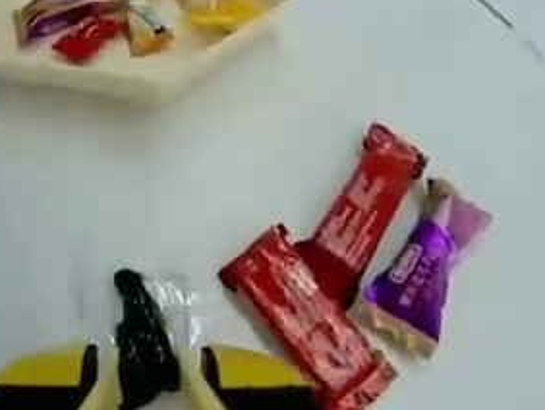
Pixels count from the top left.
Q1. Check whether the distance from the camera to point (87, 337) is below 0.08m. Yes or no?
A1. no

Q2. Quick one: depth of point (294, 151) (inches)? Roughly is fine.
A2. 8

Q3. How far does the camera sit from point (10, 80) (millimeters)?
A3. 211

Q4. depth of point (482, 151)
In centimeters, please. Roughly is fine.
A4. 23

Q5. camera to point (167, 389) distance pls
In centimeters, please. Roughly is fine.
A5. 14

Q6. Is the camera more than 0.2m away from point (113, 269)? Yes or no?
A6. no

